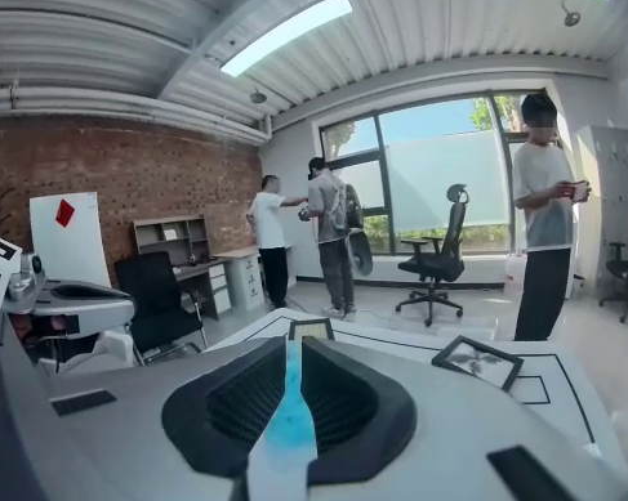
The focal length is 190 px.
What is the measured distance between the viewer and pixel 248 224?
120.55 inches

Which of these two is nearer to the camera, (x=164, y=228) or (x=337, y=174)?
(x=164, y=228)

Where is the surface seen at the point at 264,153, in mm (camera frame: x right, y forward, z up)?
(-858, 3244, 1759)

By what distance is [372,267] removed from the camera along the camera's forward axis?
1893 mm

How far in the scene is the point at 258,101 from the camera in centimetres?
179.2

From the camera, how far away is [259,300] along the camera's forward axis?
99.57 inches

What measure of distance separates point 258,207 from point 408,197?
2.08 m

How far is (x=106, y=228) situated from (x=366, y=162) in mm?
3412

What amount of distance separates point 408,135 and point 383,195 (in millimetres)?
937

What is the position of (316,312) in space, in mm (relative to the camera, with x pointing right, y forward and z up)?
(37, 2227, -717)

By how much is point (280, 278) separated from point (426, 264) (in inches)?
59.85

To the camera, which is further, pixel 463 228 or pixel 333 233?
pixel 463 228

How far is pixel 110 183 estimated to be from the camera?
130.9 cm

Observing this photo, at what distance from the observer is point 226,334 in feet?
6.04

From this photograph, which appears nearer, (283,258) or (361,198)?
(283,258)

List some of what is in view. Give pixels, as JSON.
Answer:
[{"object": "blue bag", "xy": [290, 421]}]

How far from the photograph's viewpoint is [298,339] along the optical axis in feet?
1.51

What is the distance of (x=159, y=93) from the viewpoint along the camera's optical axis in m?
1.38
